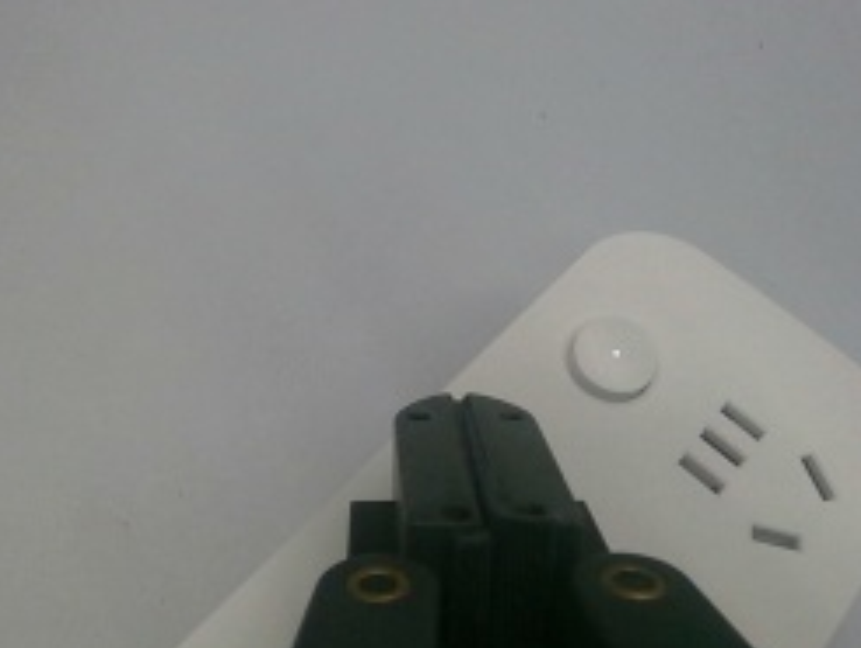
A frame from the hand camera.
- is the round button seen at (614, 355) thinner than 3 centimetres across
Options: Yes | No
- Yes
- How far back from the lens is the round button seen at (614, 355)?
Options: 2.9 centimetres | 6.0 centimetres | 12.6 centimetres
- 12.6 centimetres
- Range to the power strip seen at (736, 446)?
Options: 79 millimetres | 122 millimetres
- 122 millimetres
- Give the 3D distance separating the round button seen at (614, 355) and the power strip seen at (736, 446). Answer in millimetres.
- 24 millimetres
